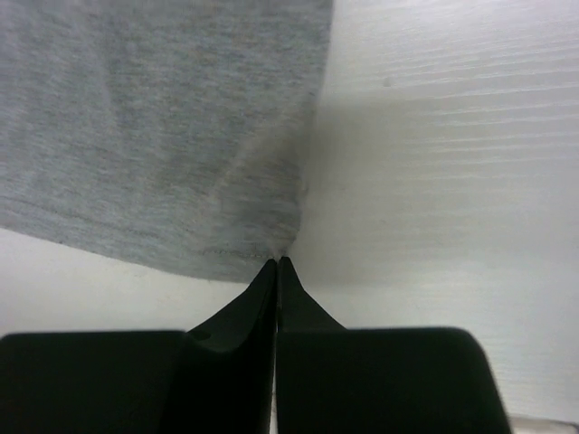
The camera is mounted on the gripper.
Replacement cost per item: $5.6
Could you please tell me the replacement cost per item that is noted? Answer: The replacement cost noted is $5.6 per item.
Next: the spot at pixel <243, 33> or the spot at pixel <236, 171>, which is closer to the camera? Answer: Pretty sure it's the spot at pixel <243, 33>.
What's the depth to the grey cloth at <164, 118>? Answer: 142mm.
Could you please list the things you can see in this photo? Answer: A grey cloth, a pale surface beneath it and the dark jaws of a gripper are in view.
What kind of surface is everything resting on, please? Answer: A flat, whitish surface
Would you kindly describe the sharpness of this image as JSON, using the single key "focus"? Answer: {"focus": "soft, slightly blurry"}
